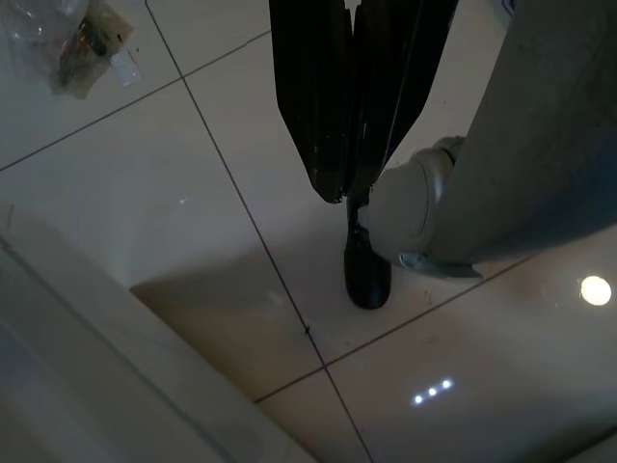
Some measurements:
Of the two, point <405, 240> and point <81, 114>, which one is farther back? For point <405, 240> versus point <81, 114>, the deeper object is point <81, 114>.
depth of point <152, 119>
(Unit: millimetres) In this image, the depth of point <152, 119> is roughly 659 mm.
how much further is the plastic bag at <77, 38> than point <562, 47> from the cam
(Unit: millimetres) The plastic bag at <77, 38> sits deeper in the scene than point <562, 47>, by 527 mm.
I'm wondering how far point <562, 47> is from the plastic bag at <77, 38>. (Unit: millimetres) The vector from the plastic bag at <77, 38> to point <562, 47> has a length of 744 mm.
